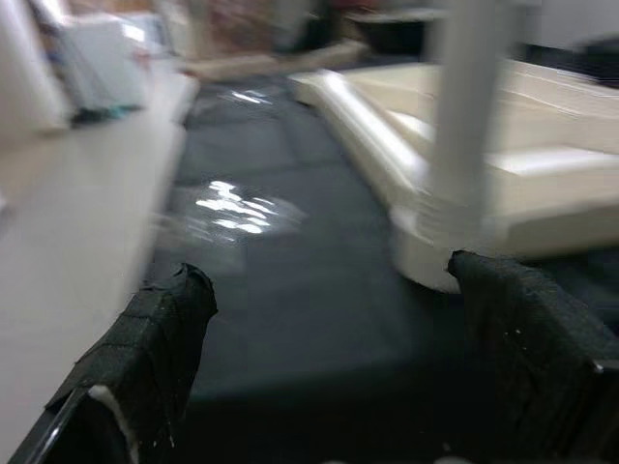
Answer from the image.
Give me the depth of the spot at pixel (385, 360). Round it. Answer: I'd estimate 8 inches.
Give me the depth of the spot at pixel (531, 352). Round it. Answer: I'd estimate 3 inches.
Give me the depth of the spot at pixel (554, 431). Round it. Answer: I'd estimate 3 inches.
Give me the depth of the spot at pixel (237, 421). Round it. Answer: I'd estimate 8 inches.
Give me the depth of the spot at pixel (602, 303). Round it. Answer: I'd estimate 9 inches.
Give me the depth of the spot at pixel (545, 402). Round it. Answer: I'd estimate 3 inches.
